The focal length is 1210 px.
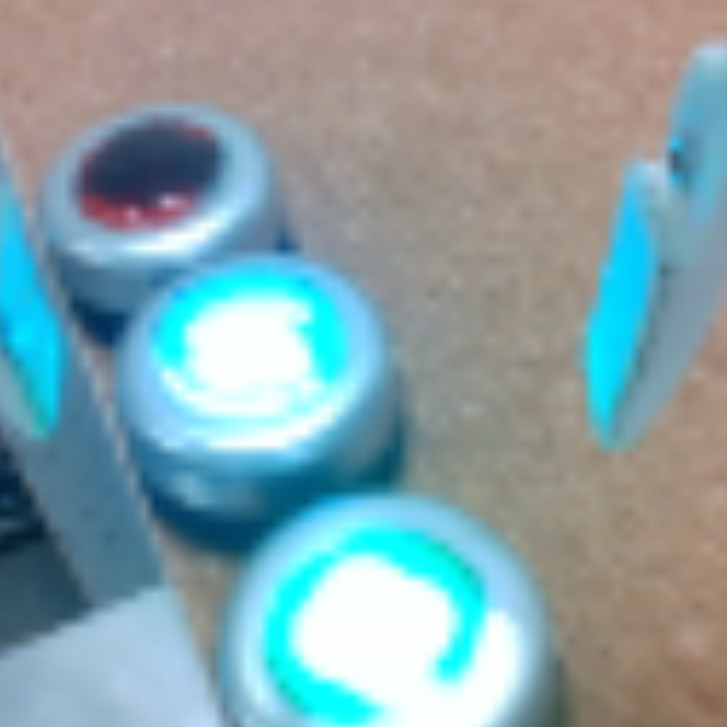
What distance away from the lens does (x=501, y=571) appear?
24.8cm

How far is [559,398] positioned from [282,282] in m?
0.080

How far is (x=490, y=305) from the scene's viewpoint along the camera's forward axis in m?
0.345

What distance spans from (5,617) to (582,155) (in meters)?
1.731

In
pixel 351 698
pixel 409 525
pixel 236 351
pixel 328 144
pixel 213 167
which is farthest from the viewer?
pixel 328 144

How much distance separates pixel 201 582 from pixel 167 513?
2.1 centimetres

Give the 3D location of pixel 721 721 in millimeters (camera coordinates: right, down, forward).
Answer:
(76, 77, 261)

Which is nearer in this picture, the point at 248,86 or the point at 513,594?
the point at 513,594

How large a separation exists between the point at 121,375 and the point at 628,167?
0.176 meters

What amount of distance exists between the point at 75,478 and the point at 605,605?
4.427 feet

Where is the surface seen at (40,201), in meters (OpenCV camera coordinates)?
(-0.090, -0.045, 0.341)

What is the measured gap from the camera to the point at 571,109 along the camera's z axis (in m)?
0.399

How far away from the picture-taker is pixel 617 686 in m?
0.265

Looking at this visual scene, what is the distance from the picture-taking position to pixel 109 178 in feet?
1.105

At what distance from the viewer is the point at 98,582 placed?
168.1 centimetres

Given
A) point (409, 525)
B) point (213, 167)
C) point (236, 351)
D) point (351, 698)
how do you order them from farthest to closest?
point (213, 167), point (236, 351), point (409, 525), point (351, 698)

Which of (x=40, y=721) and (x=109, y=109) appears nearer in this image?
(x=109, y=109)

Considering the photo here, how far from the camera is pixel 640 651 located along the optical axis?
27.0cm

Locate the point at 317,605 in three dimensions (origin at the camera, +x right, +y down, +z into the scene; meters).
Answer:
(-0.009, 0.049, 0.242)

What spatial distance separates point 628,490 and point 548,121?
148 mm

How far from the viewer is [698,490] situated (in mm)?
296

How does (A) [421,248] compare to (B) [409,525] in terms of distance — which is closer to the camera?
(B) [409,525]

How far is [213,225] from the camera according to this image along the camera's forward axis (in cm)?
32.7
